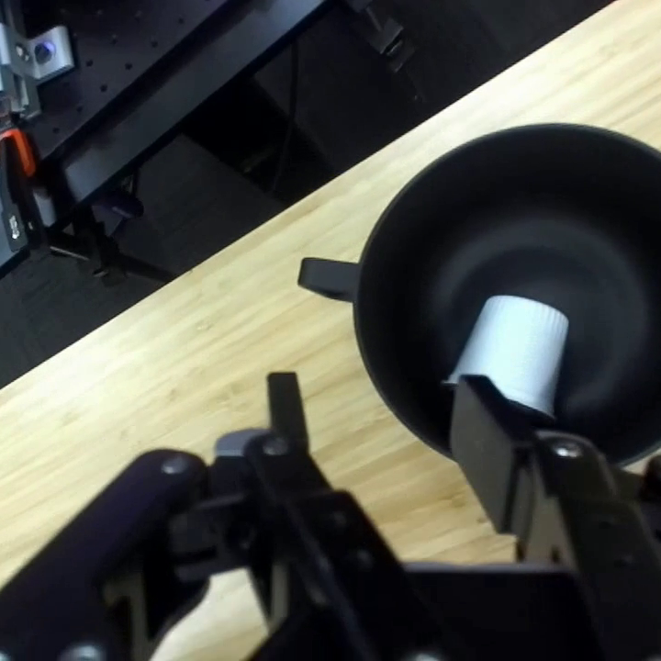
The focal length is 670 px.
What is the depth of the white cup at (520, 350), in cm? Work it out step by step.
True span ≈ 3.9 cm
Endpoints: (471, 334), (561, 364)
Span in pixels = √((561 − 471)² + (364 − 334)²) = 95 px
Depth = focal length × true span ÷ span in pixels = 670 × 3.9 ÷ 95 = 27.5 cm
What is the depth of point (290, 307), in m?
0.368
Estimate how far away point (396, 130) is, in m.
1.206
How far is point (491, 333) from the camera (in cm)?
29.1
